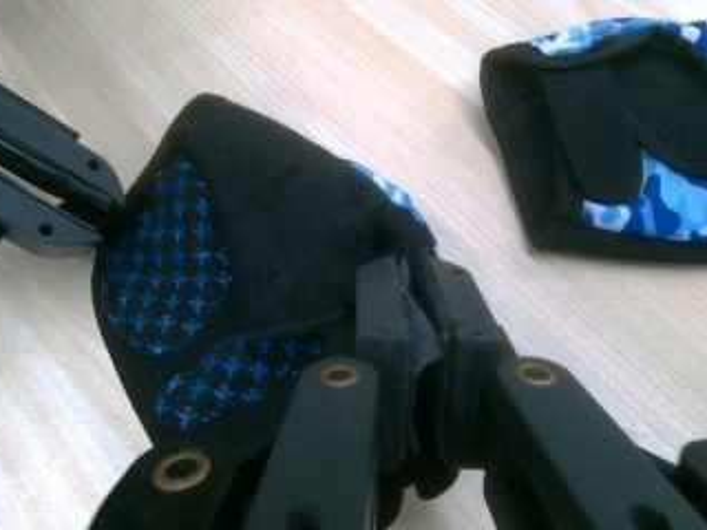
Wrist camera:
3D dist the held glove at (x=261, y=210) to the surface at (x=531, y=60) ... 97 millimeters.
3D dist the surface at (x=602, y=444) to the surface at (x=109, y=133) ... 170 millimeters.
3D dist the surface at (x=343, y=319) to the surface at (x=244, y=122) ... 54 millimeters.
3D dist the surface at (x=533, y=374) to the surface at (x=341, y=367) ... 28 millimeters.
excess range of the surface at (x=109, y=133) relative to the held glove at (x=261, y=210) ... 66 millimeters.
